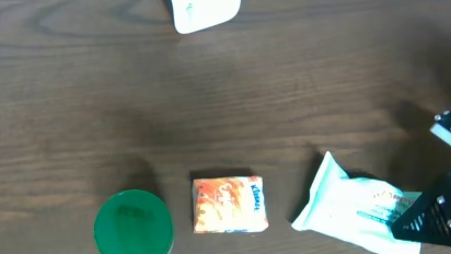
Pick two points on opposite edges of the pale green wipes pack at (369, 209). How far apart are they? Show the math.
Actual size ≈ 7.1 cm
Endpoints: (355, 243), (382, 181)
Size in the image = √((382 - 355)² + (243 - 181)²) = 68 px
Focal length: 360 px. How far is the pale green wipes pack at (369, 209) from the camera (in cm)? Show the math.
Depth = focal length × actual size / size in the image = 360 × 7.1 / 68 = 37.6 cm
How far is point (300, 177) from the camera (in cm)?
39.5
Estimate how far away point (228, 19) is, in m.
0.453
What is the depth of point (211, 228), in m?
0.350
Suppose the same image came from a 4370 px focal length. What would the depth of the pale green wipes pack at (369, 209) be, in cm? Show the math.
Depth = focal length × actual size / size in the image = 4370 × 7.1 / 68 = 456.3 cm
